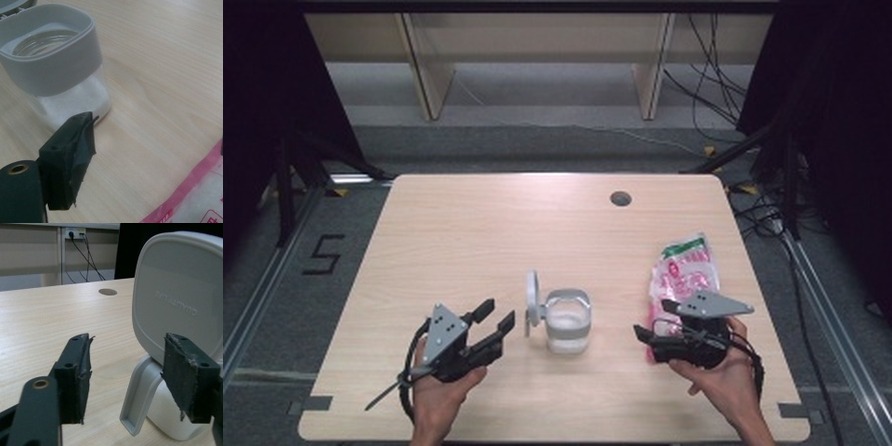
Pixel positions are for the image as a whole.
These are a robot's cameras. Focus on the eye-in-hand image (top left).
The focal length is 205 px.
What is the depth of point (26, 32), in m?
0.180
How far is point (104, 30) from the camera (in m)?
0.350
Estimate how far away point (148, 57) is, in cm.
29.8
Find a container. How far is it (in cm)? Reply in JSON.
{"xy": [53, 58], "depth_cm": 14.2}
